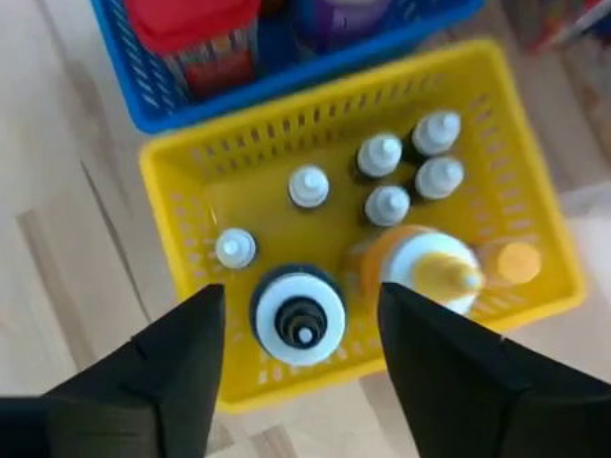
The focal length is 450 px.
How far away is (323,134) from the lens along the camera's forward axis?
218 mm

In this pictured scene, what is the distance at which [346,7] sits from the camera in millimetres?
169

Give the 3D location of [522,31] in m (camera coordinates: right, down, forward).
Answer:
(0.110, -0.101, 0.238)

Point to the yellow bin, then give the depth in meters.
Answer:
(243,192), 0.231 meters

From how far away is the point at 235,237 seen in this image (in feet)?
0.63

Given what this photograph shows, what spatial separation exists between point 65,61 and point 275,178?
0.13 meters

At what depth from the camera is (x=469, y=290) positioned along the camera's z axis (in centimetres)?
11.8

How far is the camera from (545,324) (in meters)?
0.24

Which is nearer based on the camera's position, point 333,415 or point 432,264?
point 432,264

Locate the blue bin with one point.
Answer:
(243, 97)

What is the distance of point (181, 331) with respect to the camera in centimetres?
7.7

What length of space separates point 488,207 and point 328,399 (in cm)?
12.1

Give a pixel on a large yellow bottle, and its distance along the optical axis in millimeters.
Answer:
[425, 266], 133 millimeters

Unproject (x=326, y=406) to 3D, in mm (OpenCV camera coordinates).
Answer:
(10, 90, 228)

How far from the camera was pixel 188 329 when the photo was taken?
0.08 m

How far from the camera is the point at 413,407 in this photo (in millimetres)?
90

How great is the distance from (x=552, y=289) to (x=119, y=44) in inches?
7.89

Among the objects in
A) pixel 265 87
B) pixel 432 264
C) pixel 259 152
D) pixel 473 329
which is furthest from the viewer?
pixel 259 152

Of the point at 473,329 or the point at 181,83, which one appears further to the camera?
the point at 181,83

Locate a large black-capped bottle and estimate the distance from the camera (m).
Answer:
(301, 320), 0.132 m

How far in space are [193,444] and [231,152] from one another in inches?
5.75
